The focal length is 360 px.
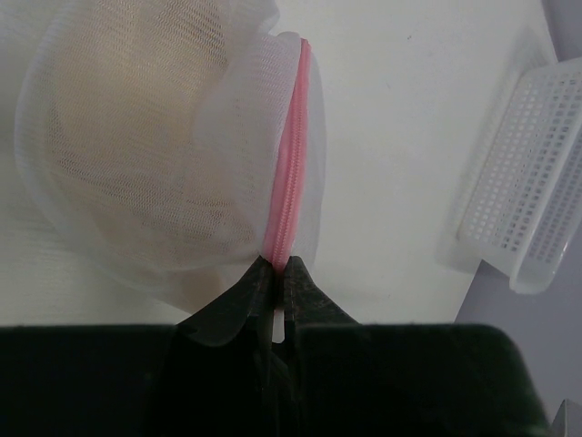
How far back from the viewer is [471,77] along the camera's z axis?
43.8 centimetres

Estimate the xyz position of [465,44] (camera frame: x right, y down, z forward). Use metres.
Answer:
(0.197, -0.206, 0.405)

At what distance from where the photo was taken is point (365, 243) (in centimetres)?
40.3

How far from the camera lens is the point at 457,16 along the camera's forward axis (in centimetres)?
37.9

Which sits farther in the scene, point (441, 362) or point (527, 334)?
point (527, 334)

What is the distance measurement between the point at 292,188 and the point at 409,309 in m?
0.465

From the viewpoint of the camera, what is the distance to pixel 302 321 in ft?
0.263

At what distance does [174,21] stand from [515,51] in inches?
19.26

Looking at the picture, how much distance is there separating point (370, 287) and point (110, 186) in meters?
0.325

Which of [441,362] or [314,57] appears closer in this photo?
[441,362]

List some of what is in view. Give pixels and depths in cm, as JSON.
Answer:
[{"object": "bra", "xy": [136, 137], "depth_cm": 20.9}]

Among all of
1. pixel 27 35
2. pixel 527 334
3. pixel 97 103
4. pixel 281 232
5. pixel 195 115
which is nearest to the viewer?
pixel 281 232

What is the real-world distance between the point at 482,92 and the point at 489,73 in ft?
0.083

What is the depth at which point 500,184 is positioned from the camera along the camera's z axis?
51.2 centimetres

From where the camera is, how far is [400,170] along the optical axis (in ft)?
1.323

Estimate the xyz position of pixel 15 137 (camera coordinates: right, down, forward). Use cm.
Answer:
(-13.9, -4.3, 17.6)

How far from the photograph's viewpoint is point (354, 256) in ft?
1.303

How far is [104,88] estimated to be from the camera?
192mm
